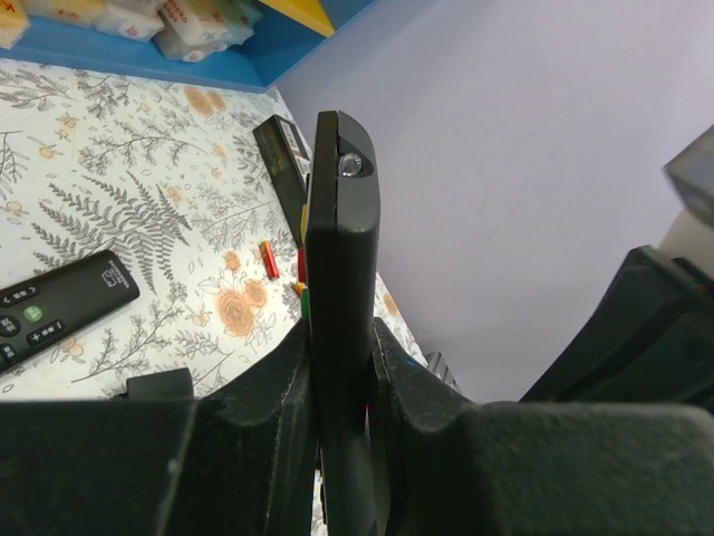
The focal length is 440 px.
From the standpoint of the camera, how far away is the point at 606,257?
66.3cm

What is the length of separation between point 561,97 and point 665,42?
0.13 metres

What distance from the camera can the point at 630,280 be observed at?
17.9 cm

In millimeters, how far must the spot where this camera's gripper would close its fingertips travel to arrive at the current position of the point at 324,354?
58

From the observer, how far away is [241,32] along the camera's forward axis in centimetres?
52.7

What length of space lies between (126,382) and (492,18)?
2.186 feet

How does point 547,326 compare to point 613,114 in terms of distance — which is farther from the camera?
point 547,326

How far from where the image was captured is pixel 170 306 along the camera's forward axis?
1.098ft

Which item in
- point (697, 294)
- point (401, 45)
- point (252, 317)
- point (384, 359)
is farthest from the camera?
point (401, 45)

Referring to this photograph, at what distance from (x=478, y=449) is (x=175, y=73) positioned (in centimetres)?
52.5

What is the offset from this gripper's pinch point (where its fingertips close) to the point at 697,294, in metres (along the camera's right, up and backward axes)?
(0.135, 0.010, -0.016)

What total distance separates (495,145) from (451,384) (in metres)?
0.41

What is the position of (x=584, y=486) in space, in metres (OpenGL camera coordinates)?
(0.016, -0.015, -0.030)

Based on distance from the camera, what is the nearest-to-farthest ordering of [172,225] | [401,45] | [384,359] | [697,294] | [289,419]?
[289,419], [384,359], [697,294], [172,225], [401,45]

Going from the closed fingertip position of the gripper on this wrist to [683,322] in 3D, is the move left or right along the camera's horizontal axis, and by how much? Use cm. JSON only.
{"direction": "right", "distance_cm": 12.5}

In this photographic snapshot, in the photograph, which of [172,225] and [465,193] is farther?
[465,193]

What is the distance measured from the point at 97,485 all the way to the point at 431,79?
736mm

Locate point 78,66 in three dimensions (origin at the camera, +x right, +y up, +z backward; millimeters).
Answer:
(-225, 171, -360)

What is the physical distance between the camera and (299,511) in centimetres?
7.3

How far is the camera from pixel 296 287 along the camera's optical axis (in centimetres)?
49.2

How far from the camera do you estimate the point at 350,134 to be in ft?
0.31

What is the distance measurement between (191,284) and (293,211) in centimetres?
21.1

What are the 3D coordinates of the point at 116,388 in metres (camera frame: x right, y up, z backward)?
(-0.145, -0.072, -0.271)

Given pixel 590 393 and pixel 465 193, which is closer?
pixel 590 393

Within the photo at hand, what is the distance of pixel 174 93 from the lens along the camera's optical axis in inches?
18.33

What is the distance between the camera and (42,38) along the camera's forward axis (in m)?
0.33

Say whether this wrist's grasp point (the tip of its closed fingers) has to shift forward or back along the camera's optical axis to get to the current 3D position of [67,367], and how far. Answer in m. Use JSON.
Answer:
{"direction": "forward", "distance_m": 0.102}
